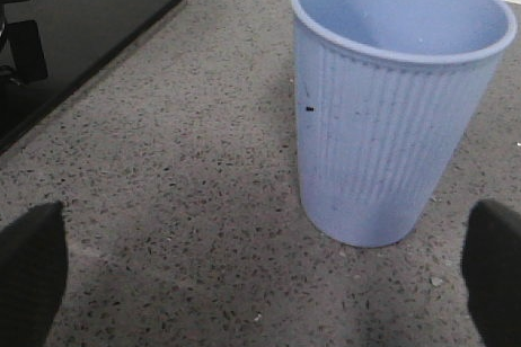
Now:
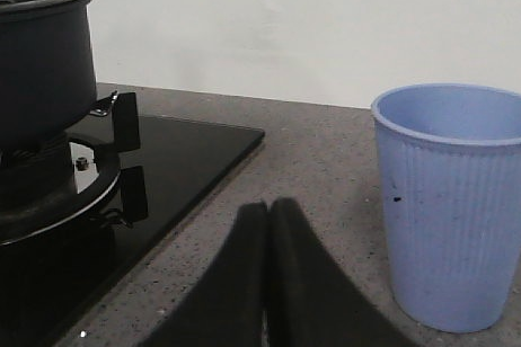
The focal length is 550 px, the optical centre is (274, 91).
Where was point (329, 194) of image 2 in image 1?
[251, 70]
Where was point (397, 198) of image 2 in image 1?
[310, 108]
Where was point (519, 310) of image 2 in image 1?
[433, 221]
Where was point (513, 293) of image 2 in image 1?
[430, 201]
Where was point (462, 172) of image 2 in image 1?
[389, 91]
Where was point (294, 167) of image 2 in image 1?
[217, 33]
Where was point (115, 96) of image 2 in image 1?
out of view
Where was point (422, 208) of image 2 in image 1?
[336, 124]
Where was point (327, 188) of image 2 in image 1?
[249, 63]
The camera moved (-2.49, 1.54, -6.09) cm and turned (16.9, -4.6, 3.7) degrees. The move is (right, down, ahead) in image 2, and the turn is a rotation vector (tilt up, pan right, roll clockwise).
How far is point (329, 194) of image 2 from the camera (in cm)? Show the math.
Match in image 1: (251, 70)
Lens distortion: small
Without the rotation = (251, 70) rotated by (-16.9, 4.6, -3.7) degrees = (299, 236)
Shift in y = 236 - 194 = 42 px
Pixels from centre = 236 - 91 = 145 px
Depth = (focal length * move down - pixels from centre * move ahead) / shift = (550 * 1.54 - 145 * (-6.09)) / 42 = (847 - (-883.05)) / 42 = 1730.05 / 42 = 41.2 cm
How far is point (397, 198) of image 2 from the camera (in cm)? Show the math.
Match in image 1: (310, 108)
Lens distortion: small
Without the rotation = (310, 108) rotated by (-16.9, 4.6, -3.7) degrees = (365, 274)
Shift in y = 274 - 198 = 76 px
Pixels from centre = 274 - 91 = 183 px
Depth = (focal length * move down - pixels from centre * move ahead) / shift = (550 * 1.54 - 183 * (-6.09)) / 76 = (847 - (-1114.47)) / 76 = 1961.47 / 76 = 25.8 cm
